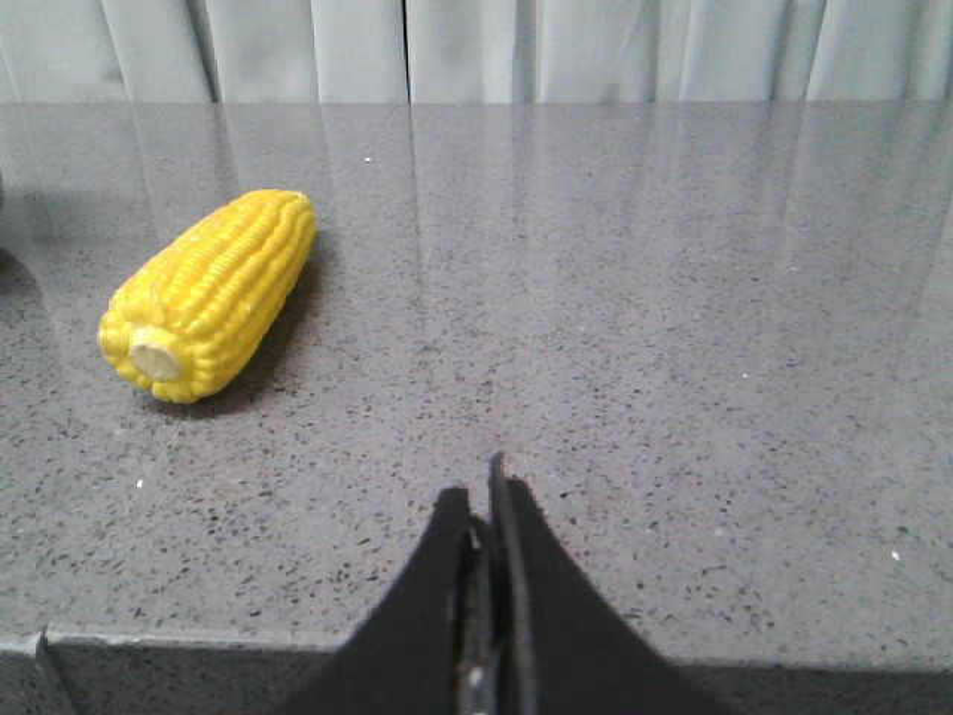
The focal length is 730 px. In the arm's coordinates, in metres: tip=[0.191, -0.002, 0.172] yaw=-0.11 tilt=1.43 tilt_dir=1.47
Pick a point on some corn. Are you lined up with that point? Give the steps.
Corn: at (186, 321)
Spot straight below the gripper: below the image
Offset right in the image ≈ -0.104 m
Offset up in the image ≈ 0.137 m
Image right, in the arm's axes = (cos(yaw), sin(yaw)) = (cos(-0.11), sin(-0.11)) = (0.994, -0.110)
Image up, in the arm's axes = (-sin(yaw), cos(yaw)) = (0.110, 0.994)
Move = offset right × image right + offset up × image up = -0.104 × (0.994, -0.110) + 0.137 × (0.110, 0.994) = (-0.088, 0.148) m
Goal = tip + move = (0.191, -0.002) + (-0.088, 0.148) = (0.103, 0.146) m
Length of the move = √((-0.088)² + 0.148²) = 0.172 m
Lined up (within 0.02 m)? 0.172 ≥ 0.02, so no
